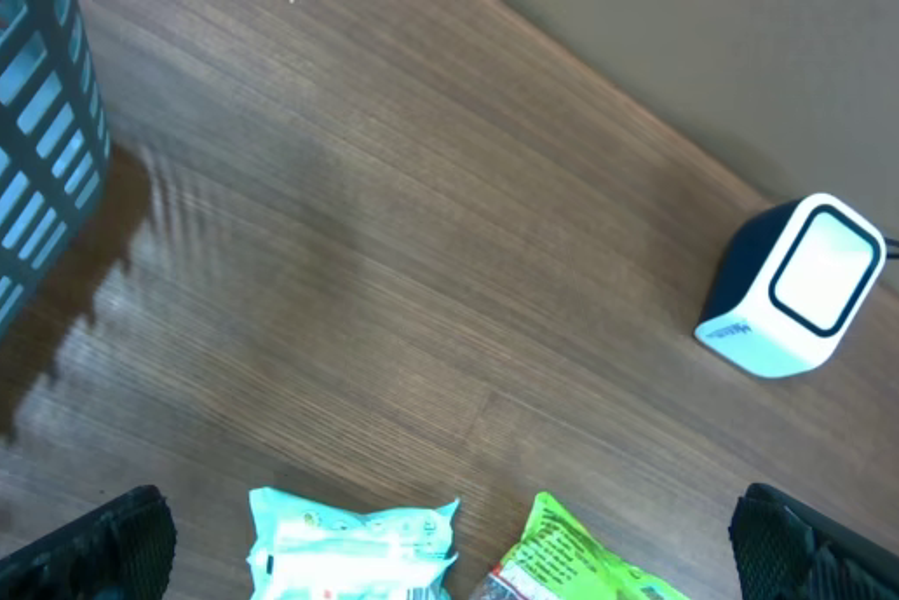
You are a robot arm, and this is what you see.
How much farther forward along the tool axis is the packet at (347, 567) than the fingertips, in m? 0.148 meters
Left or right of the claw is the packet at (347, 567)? Left
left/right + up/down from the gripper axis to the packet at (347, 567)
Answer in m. Left 0.060 meters, down 0.190 meters
